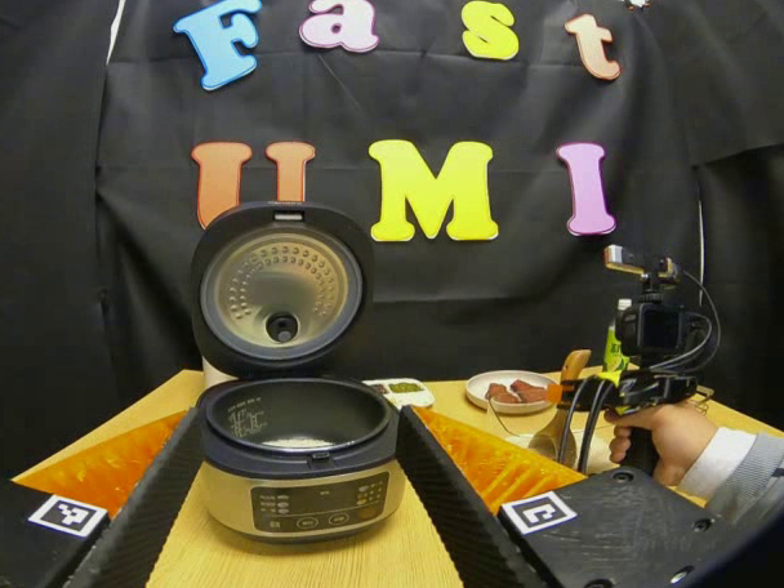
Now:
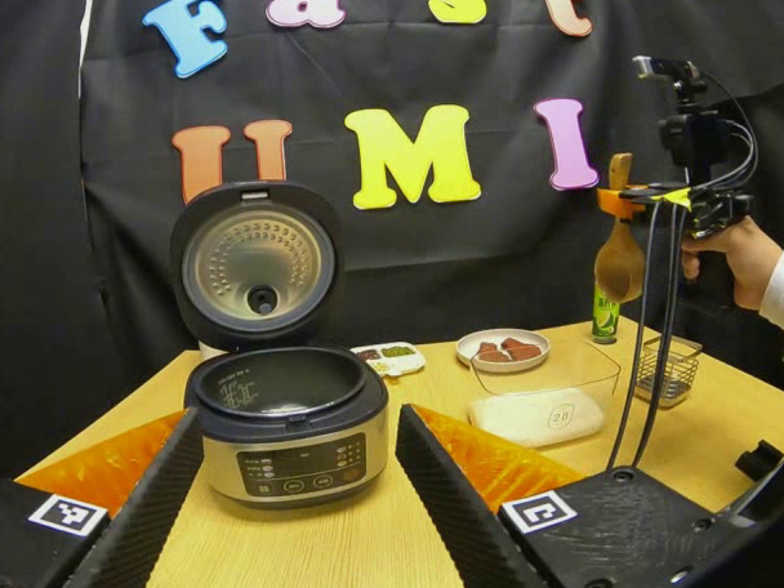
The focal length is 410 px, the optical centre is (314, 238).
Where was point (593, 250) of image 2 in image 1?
[607, 298]
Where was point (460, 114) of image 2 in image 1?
[485, 151]
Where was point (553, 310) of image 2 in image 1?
[564, 353]
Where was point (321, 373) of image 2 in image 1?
[340, 408]
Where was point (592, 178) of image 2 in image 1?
[609, 225]
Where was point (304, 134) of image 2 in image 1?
[327, 160]
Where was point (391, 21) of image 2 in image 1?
[424, 51]
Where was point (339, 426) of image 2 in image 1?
[361, 465]
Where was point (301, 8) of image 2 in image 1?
[334, 29]
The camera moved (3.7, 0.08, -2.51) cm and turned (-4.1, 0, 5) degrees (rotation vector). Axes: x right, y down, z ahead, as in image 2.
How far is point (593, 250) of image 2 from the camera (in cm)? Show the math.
In image 1: (607, 298)
Lens distortion: too large to triangulate
Estimated depth ≈ 96.9 cm
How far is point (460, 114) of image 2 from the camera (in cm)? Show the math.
In image 1: (485, 151)
Lens distortion: too large to triangulate
Estimated depth ≈ 102.6 cm
